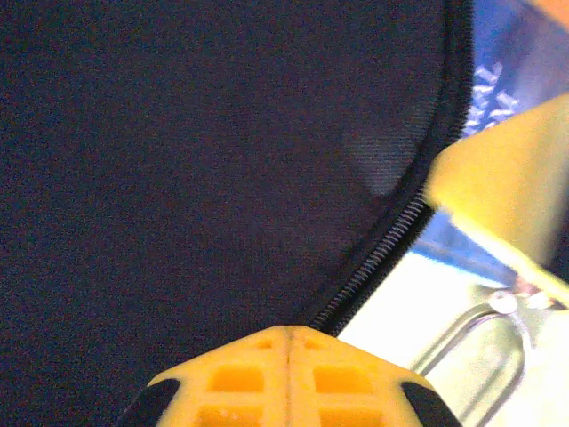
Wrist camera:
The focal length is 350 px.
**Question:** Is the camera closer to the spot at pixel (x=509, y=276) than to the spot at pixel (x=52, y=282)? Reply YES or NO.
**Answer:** NO

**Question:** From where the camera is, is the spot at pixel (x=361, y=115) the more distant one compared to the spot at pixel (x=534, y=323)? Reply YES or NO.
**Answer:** NO

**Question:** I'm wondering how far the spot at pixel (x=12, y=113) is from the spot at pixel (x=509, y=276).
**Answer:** 258 millimetres

